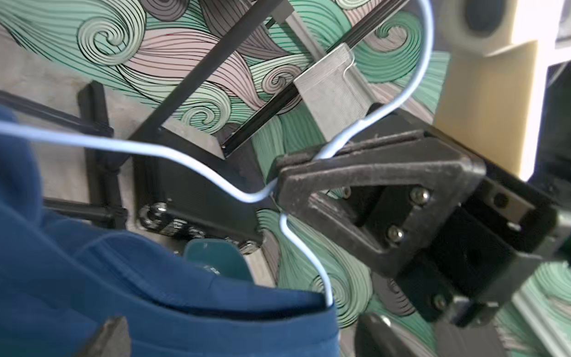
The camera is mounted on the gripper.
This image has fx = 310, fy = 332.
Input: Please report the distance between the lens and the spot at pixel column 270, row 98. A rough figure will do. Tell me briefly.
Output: Around 91 cm.
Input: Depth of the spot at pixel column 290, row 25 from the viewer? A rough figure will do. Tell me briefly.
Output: About 70 cm.
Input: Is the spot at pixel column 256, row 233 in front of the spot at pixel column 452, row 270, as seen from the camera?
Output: No
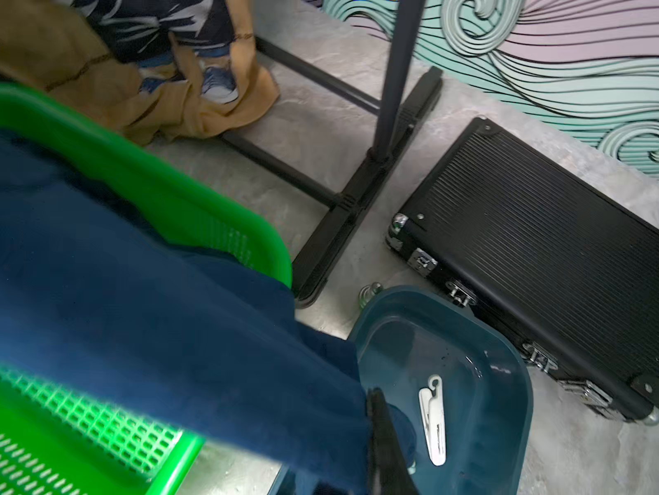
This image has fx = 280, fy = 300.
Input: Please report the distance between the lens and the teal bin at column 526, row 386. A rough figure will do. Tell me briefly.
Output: Around 23 cm.
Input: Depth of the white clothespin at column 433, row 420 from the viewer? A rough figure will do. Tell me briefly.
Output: About 26 cm.
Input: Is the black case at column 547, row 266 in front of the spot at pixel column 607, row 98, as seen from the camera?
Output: Yes
